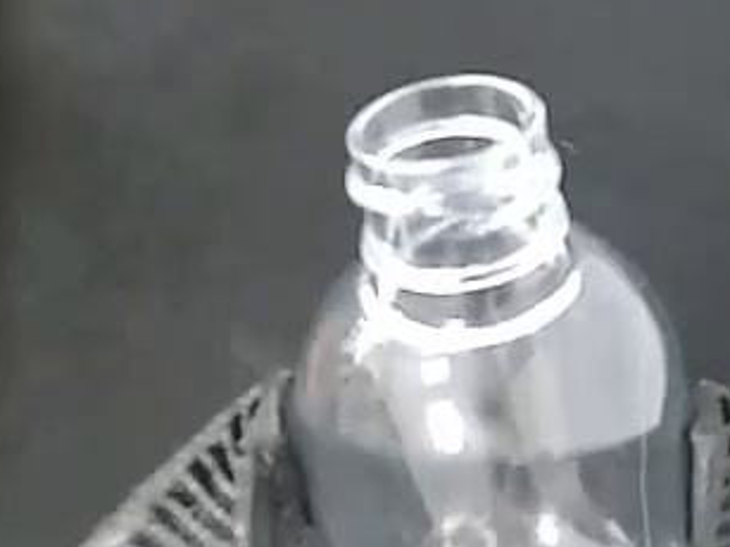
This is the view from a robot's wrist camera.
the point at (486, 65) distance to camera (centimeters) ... 27
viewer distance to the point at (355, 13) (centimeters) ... 28
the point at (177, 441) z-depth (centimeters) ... 25
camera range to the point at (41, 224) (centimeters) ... 27
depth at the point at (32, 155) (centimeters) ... 27
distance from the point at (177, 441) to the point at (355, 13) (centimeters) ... 12
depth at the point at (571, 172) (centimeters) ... 26
